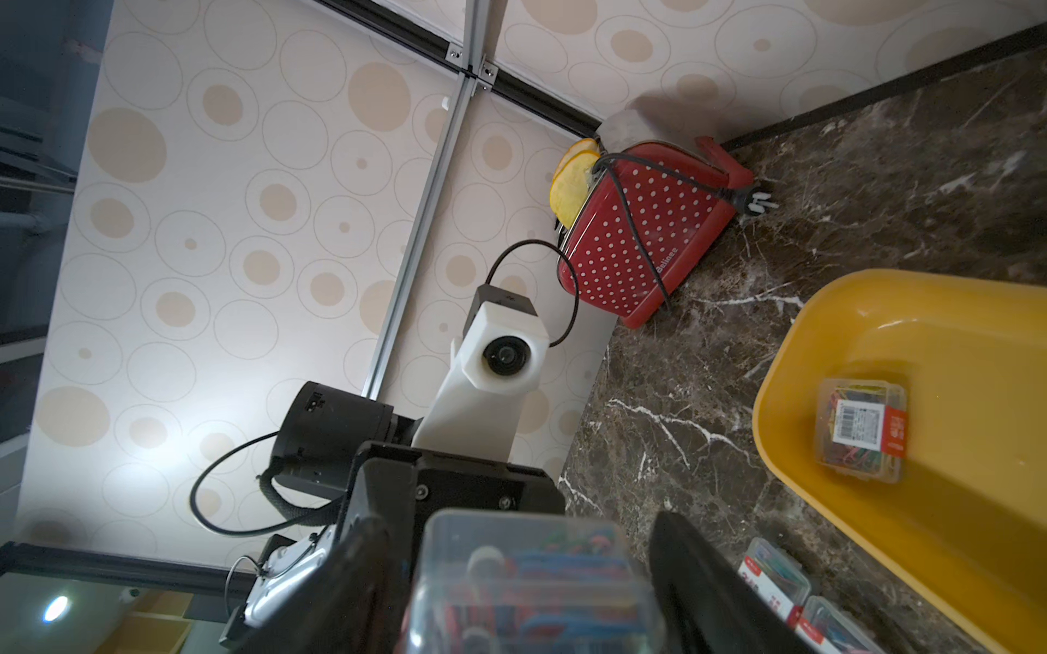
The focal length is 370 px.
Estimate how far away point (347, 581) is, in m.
0.074
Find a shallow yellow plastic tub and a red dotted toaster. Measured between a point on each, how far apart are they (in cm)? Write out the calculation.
Shallow yellow plastic tub: at (950, 337), depth ≈ 26.4 cm
Red dotted toaster: at (681, 216), depth ≈ 50.1 cm
Offset in the image plane ≈ 17.2 cm
Depth offset = 50.1 - 26.4 = 23.7 cm
Straight-line distance = sqrt(offset in the image plane^2 + depth offset^2) = sqrt(17.2^2 + 23.7^2) = 29.3 cm
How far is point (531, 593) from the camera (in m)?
0.070
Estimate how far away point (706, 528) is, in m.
0.413
